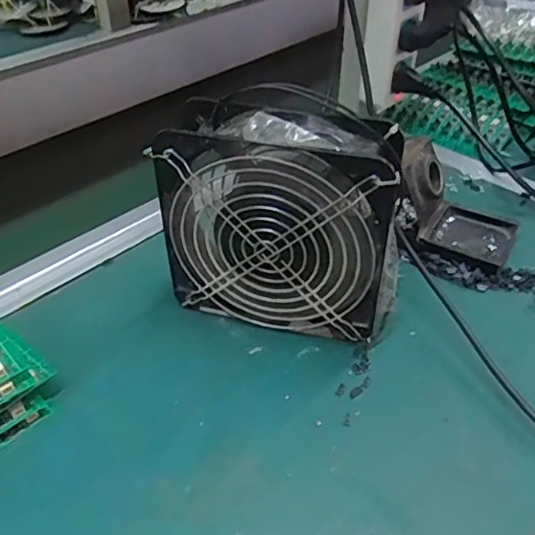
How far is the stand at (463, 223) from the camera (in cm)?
47.6
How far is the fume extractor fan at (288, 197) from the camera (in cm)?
38.9
